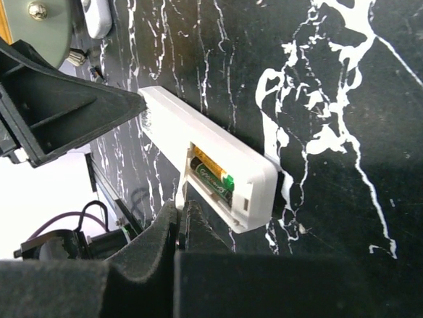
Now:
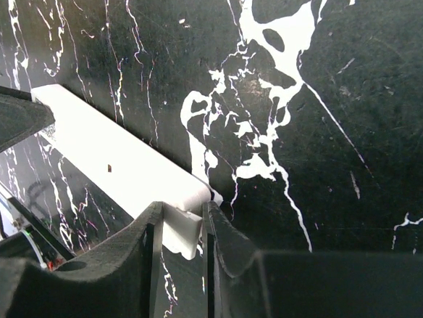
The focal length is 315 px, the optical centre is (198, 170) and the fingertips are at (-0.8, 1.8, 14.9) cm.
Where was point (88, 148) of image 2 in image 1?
[176, 137]
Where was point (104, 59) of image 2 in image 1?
[195, 54]
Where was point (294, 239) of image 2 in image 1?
[366, 222]
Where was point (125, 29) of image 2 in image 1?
[212, 22]
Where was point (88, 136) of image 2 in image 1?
[174, 123]
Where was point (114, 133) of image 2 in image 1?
[196, 121]
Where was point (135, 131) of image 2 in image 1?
[217, 118]
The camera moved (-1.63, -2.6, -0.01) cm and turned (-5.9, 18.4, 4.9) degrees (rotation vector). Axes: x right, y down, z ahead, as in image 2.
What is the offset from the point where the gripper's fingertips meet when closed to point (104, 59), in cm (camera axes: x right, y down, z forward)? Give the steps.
In image 1: (195, 54)
Lens distortion: small
Corrected for the turn = (195, 54) rotated by (5.9, -18.4, -4.9) degrees = (74, 12)
Parallax in y = 12 − 59 = -47 px
Pixels from centre = 12 − 170 = -158 px
Depth = (focal length × move down − pixels from centre × move ahead) ÷ parallax = (315 × (-2.6) − (-158) × (-0.01)) ÷ (-47) = (-819 − 1.58) ÷ (-47) = -820.58 ÷ (-47) = 17.5 cm
Right of the camera = (x − centre x) × depth ÷ focal length = (104 − 198) × 17.5 ÷ 315 = -5.2 cm
Down from the camera = (y − centre y) × depth ÷ focal length = (59 − 170) × 17.5 ÷ 315 = -6.2 cm
From the fingertips = (right, down, depth) − fingertips = (-5.2, -6.2, 17.5) − (-0.8, 1.8, 14.9) = (-4.4, -8.0, 2.6) cm
Between the fingers? no
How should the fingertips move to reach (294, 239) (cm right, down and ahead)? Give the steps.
In image 1: (366, 222)
Lens distortion: small
Corrected for the turn = (366, 222) rotated by (5.9, -18.4, -4.9) degrees = (253, 176)
Parallax in y = 176 − 239 = -63 px
Pixels from centre = 176 − 170 = 6 px
Depth = (focal length × move down − pixels from centre × move ahead) ÷ parallax = (315 × (-2.6) − 6 × (-0.01)) ÷ (-63) = (-819 − (-0.06)) ÷ (-63) = -818.94 ÷ (-63) = 13.0 cm
Right of the camera = (x − centre x) × depth ÷ focal length = (294 − 198) × 13.0 ÷ 315 = 4.0 cm
Down from the camera = (y − centre y) × depth ÷ focal length = (239 − 170) × 13.0 ÷ 315 = 2.8 cm
From the fingertips = (right, down, depth) − fingertips = (4.0, 2.8, 13.0) − (-0.8, 1.8, 14.9) = (4.8, 1.0, -1.9) cm
Between the fingers? maybe
